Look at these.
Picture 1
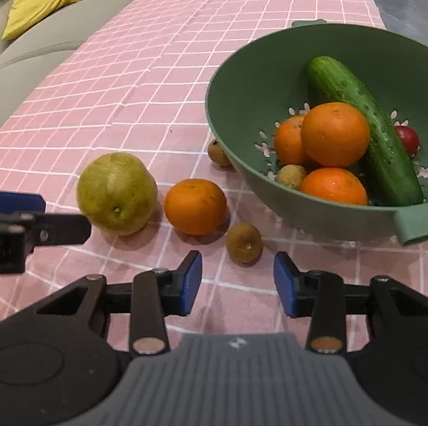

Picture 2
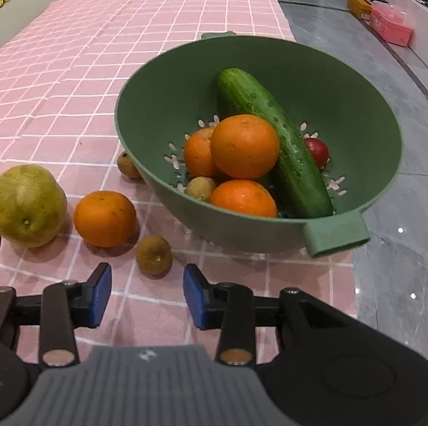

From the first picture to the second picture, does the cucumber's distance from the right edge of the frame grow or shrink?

Grow

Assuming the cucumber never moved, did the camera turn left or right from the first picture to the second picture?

Right

